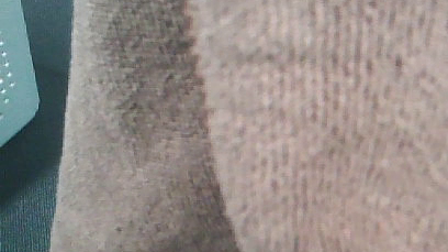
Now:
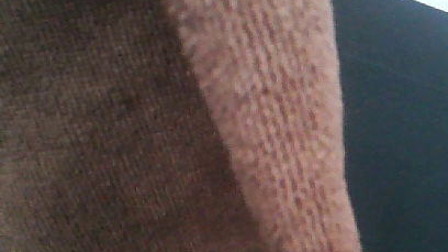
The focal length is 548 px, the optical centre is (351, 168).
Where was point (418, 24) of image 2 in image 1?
out of view
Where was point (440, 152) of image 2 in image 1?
out of view
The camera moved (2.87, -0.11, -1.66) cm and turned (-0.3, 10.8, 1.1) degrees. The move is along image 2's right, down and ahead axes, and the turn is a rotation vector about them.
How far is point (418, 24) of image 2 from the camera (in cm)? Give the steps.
Match in image 1: out of view, so can't triangulate
Depth: about 91.5 cm
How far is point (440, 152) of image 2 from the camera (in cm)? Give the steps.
Match in image 1: out of view, so can't triangulate
Depth: about 69.0 cm
